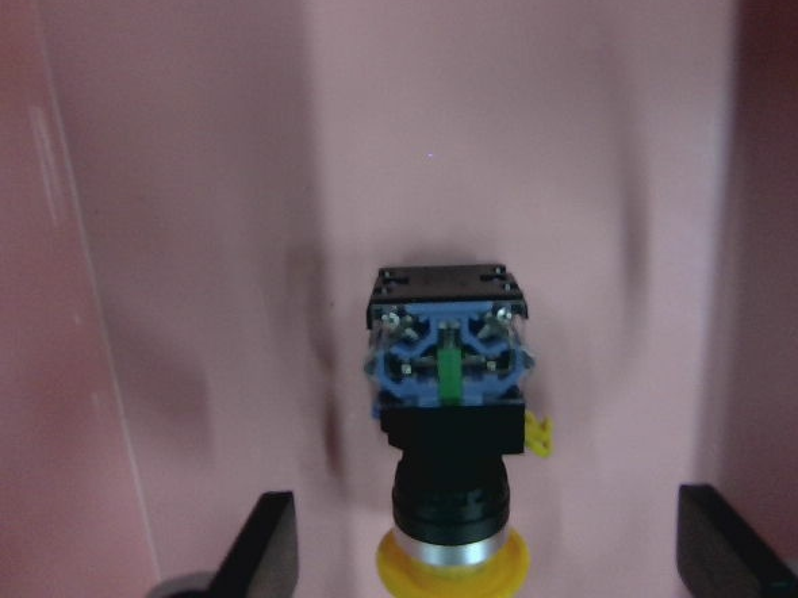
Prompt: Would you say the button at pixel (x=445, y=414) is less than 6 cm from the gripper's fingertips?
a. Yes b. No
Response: a

